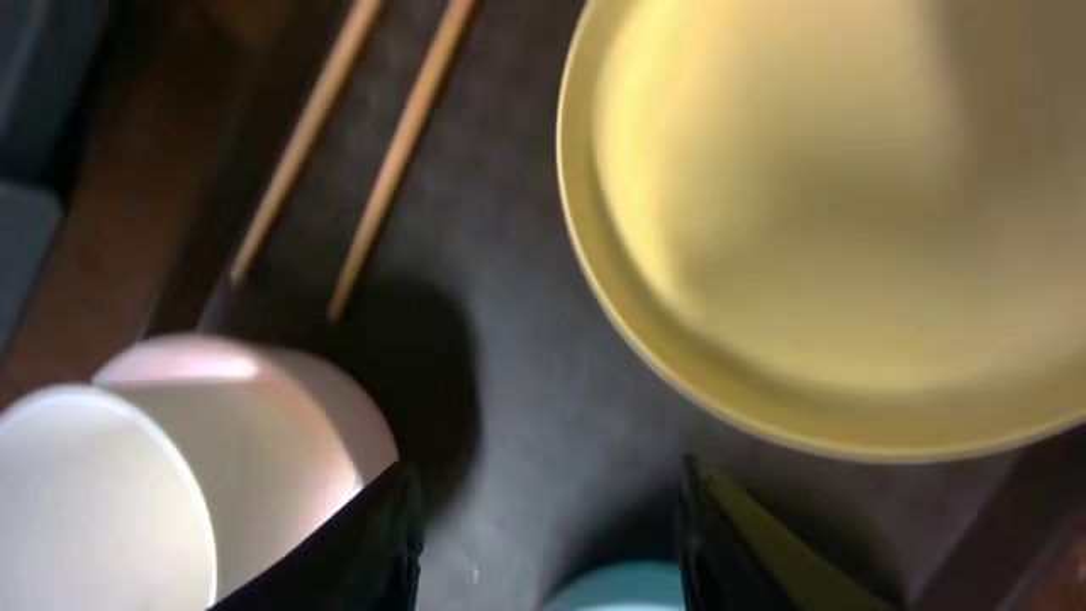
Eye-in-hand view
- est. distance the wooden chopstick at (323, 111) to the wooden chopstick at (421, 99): 4.0 cm.
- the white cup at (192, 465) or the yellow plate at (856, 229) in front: The white cup.
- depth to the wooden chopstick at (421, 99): 19.7 cm.
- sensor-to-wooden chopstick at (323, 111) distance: 20.5 cm.
